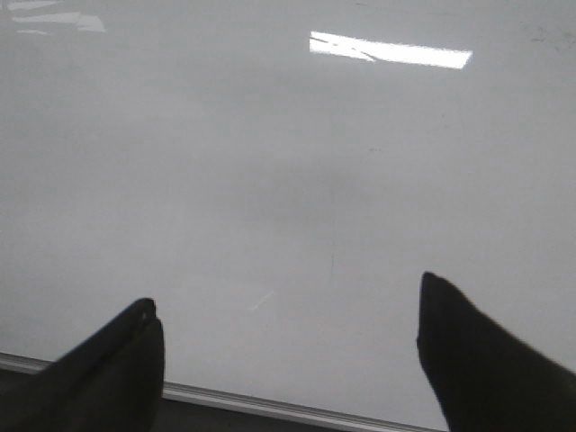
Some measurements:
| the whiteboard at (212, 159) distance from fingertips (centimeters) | 25.1 |
